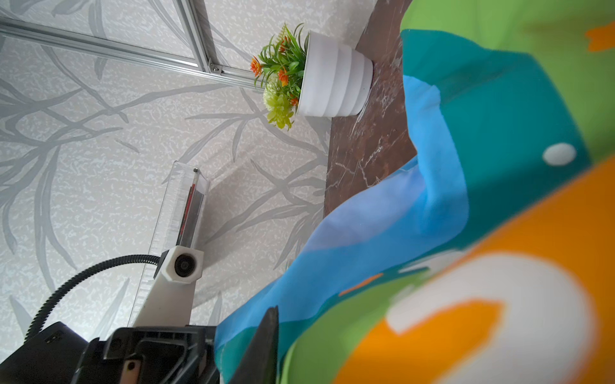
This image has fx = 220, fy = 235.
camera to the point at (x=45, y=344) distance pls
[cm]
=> 18
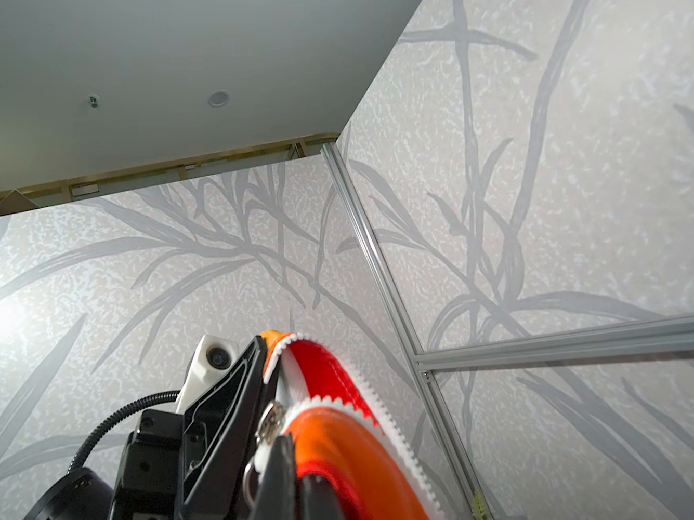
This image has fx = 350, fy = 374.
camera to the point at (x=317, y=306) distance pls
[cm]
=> 81
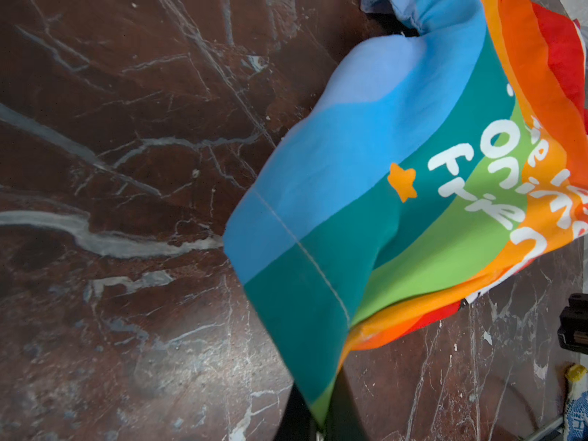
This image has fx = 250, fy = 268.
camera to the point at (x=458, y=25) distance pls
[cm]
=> 16
